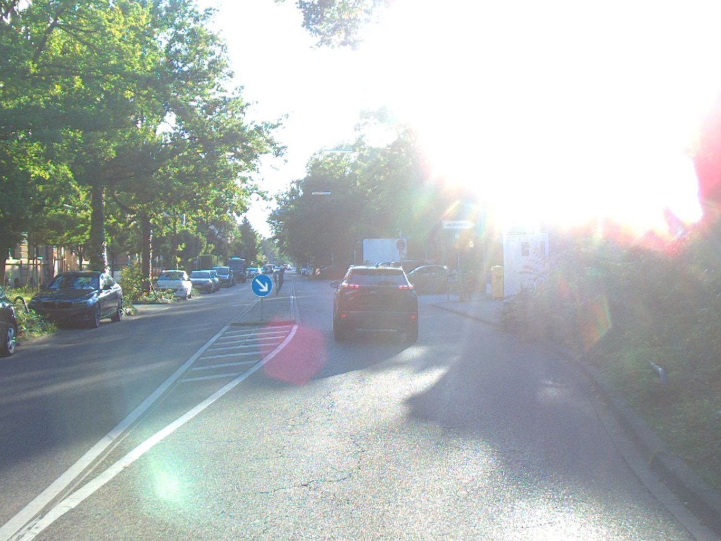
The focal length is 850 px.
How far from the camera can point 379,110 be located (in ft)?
154

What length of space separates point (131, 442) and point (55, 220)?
38499 mm

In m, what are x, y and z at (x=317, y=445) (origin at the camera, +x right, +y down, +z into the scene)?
(-0.38, 1.49, 7.62)

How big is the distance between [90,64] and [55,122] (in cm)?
313

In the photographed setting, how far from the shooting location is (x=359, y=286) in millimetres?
17061

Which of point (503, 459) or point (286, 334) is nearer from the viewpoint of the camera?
point (503, 459)

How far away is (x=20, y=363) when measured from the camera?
47.7 ft

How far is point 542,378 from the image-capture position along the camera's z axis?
11.8 meters

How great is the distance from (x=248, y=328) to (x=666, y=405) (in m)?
13.6

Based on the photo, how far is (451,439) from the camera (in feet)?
25.3

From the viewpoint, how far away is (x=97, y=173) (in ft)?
92.9

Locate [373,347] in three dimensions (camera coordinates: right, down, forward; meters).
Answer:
(0.24, 1.40, 16.39)

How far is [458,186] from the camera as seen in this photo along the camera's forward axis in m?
47.5

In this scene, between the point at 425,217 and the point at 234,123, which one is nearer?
the point at 234,123

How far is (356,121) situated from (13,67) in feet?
109

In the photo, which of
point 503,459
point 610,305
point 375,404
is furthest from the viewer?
point 610,305

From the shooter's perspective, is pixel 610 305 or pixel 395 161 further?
pixel 395 161

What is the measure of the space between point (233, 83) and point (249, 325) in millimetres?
20926

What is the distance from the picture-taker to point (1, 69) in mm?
16340

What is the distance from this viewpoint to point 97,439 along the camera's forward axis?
766 centimetres

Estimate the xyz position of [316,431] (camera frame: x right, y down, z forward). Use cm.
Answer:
(-42, 147, 814)

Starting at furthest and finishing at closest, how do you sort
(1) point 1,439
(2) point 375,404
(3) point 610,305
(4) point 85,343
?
(4) point 85,343 → (3) point 610,305 → (2) point 375,404 → (1) point 1,439

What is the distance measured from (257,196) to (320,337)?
68.3ft
